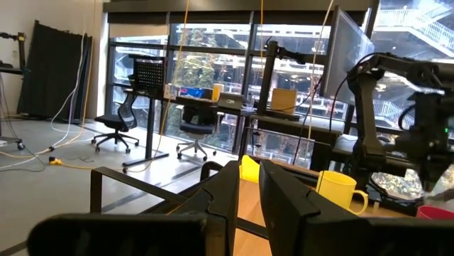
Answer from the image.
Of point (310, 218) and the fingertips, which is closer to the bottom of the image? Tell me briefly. Point (310, 218) is nearer the bottom of the image than the fingertips.
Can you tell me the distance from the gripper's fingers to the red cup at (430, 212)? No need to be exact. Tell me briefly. The separation between the fingertips and the red cup at (430, 212) measures 41 centimetres.
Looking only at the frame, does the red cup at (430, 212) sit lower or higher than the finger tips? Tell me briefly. In the frame, the red cup at (430, 212) appears lower than the finger tips.
